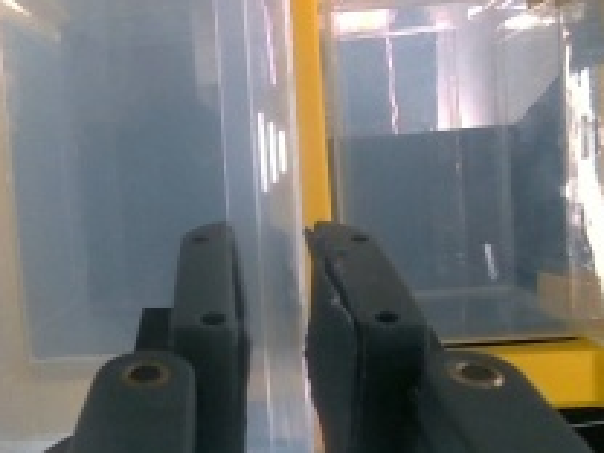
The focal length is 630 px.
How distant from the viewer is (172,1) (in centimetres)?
16.5

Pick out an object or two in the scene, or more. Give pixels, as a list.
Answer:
- clear lip [254, 108]

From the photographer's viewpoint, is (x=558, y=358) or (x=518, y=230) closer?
(x=558, y=358)

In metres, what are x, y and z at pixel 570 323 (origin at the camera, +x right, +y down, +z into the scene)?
(0.079, 0.029, 0.199)

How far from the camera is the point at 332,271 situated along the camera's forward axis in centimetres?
8.8

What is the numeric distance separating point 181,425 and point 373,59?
16.7 cm

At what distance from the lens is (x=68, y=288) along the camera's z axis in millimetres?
177

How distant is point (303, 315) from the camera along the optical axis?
9.1 cm

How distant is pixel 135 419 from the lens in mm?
61

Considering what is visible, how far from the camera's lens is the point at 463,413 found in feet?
0.216

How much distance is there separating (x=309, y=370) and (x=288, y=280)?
0.52 inches

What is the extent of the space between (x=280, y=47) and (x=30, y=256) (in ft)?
0.401

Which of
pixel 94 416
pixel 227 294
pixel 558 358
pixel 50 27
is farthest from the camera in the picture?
pixel 558 358

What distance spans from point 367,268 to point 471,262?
131mm

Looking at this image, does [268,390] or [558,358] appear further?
[558,358]

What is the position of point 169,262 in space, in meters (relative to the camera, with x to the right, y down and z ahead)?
(-0.038, 0.010, 0.177)

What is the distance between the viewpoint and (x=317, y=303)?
0.088 metres

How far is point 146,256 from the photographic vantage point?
176 millimetres
